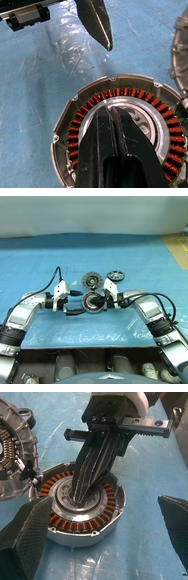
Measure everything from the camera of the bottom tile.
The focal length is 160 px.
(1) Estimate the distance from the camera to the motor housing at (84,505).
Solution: about 12.9 centimeters
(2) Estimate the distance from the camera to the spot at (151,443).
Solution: about 29.4 centimeters
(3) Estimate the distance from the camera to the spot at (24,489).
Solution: about 11.9 centimeters
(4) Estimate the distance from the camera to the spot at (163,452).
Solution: about 27.8 centimeters
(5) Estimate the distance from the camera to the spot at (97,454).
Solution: about 12.9 centimeters
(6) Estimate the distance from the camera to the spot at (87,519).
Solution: about 12.3 centimeters
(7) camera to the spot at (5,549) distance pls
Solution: about 5.5 centimeters
